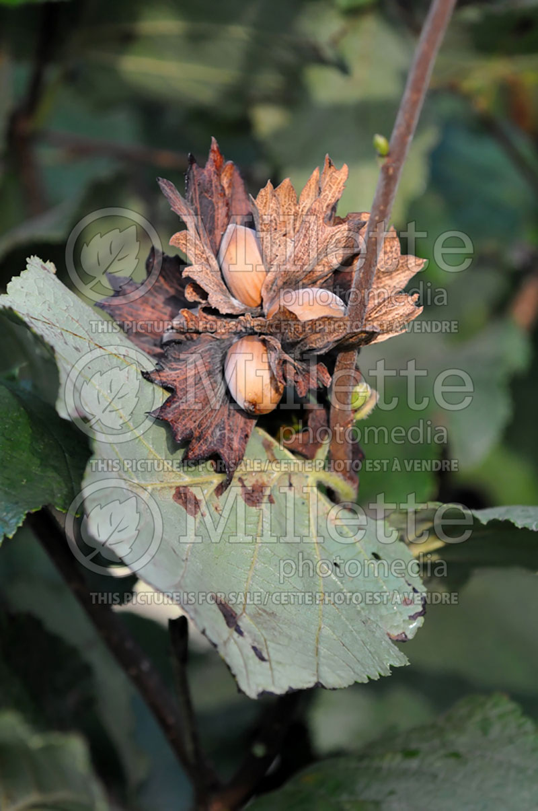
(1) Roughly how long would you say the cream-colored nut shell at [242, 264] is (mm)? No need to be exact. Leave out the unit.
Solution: 17
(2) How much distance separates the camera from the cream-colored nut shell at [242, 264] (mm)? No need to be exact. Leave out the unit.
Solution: 251
